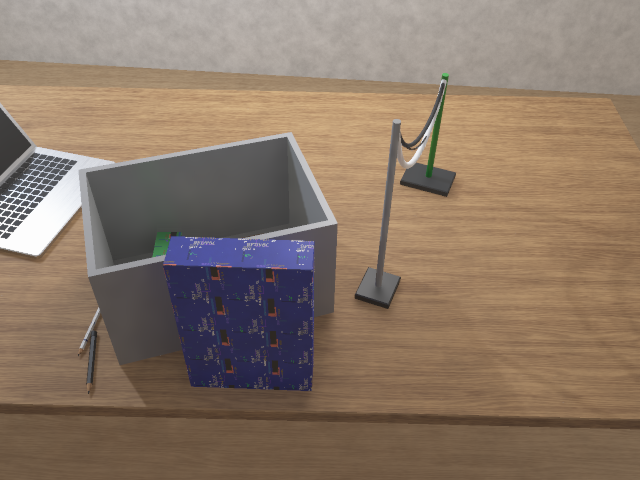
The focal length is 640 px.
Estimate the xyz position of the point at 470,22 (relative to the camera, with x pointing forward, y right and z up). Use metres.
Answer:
(3.171, 0.745, 1.077)

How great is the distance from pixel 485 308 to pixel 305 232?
39.4cm

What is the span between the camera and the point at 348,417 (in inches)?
40.35

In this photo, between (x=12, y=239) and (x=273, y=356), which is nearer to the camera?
(x=273, y=356)

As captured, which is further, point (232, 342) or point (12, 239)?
point (12, 239)

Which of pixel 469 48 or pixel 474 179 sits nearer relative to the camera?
pixel 474 179

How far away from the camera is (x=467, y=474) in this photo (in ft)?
6.136

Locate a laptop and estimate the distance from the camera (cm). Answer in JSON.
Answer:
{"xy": [36, 190], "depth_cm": 137.5}

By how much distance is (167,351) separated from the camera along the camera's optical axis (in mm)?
1089

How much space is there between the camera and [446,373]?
1.071 m

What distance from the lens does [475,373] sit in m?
1.072

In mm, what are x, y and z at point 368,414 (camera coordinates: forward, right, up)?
(1017, 77, -277)

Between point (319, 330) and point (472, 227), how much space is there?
1.365 ft

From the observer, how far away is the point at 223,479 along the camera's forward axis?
6.072 feet

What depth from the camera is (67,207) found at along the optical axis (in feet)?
4.391

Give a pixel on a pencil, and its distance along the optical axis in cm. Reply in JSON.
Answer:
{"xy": [91, 360], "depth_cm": 106.9}

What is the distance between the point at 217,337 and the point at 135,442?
1157mm

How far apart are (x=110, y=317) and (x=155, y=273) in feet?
0.360

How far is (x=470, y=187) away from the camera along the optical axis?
1420mm
